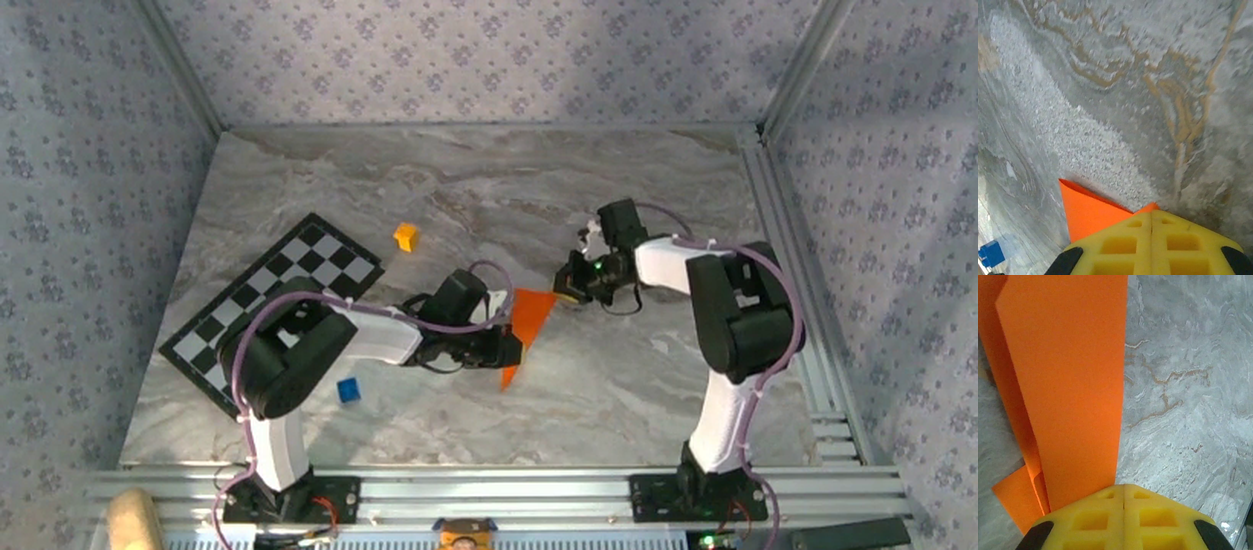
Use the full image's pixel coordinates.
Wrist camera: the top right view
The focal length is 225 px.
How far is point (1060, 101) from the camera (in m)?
0.12
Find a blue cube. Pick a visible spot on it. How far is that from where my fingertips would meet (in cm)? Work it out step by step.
Where the fingertips would meet: pixel (1151, 222), depth ≈ 9.3 cm
Blue cube: pixel (991, 251), depth ≈ 34.3 cm
Ahead = object depth − fingertip depth = 34.3 − 9.3 = 25.0 cm
Right of the fingertips ≈ -24.6 cm
Down from the fingertips ≈ 14.1 cm
Total distance = √(ahead² + right² + down²) = √(25.0² + (-24.6)² + 14.1²) = 37.8 cm
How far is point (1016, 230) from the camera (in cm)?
25.6
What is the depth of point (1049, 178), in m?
0.15
